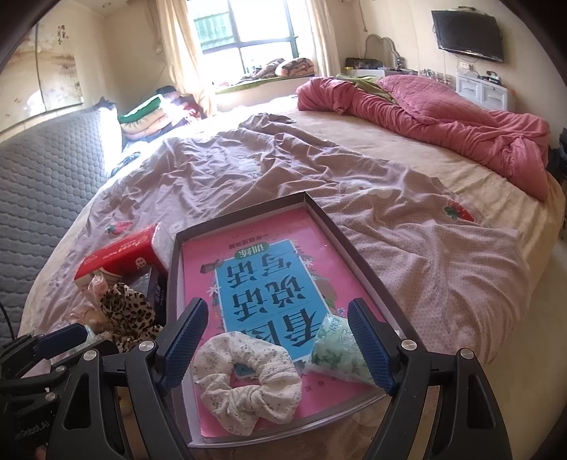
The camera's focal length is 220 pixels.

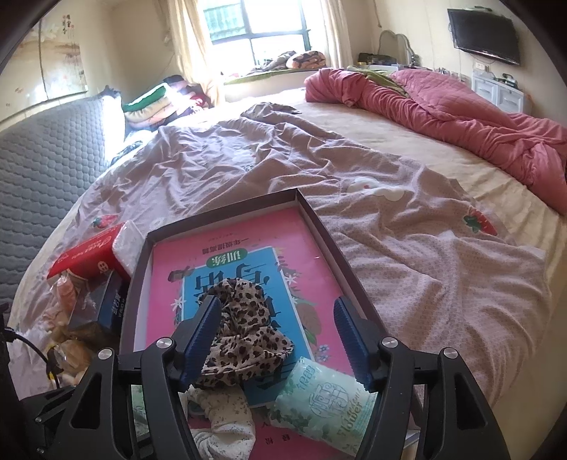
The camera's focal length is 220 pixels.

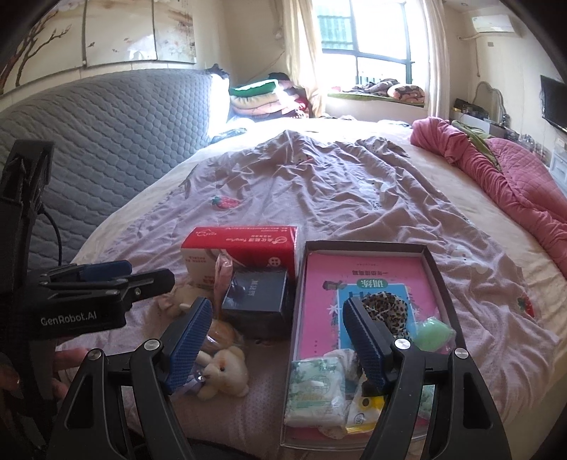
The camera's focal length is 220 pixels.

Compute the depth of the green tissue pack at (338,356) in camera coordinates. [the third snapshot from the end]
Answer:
Approximately 15.7cm.
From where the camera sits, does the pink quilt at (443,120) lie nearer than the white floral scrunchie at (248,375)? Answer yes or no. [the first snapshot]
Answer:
No.
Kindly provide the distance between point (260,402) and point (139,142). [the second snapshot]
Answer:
150.9cm
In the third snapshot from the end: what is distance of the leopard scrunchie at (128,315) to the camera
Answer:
Roughly 17.5cm.
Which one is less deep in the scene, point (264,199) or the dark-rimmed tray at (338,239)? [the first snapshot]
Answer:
That would be the dark-rimmed tray at (338,239).
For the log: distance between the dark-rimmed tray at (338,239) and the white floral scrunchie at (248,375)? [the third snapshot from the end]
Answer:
It's about 19.4cm.
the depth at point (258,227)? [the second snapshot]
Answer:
Close to 28.1cm.
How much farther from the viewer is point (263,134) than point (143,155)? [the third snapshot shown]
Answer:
It's 45.1cm deeper.
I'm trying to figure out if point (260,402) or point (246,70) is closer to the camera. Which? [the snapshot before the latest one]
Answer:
Should be point (260,402).
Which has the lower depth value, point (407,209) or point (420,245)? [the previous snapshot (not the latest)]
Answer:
Point (420,245).
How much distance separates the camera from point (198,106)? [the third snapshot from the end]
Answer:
It's about 204.7cm away.
